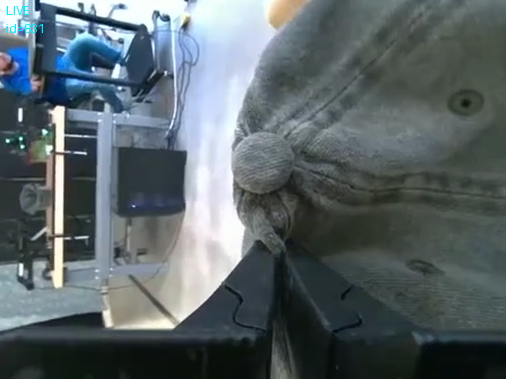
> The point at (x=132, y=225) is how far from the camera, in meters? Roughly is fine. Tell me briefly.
Around 3.0 metres.
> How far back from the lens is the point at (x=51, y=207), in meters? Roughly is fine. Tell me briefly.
Maybe 2.5 metres.
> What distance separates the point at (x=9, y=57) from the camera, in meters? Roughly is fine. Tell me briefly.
Somewhere near 2.9 metres.
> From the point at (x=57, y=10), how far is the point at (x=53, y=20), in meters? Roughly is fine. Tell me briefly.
Looks like 0.1 metres.
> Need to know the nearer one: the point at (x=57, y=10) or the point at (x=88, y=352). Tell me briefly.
The point at (x=88, y=352) is nearer.
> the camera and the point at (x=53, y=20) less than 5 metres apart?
Yes.
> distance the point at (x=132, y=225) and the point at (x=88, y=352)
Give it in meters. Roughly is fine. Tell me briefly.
I get 3.1 metres.
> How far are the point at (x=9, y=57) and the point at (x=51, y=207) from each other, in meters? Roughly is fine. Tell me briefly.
approx 1.4 metres
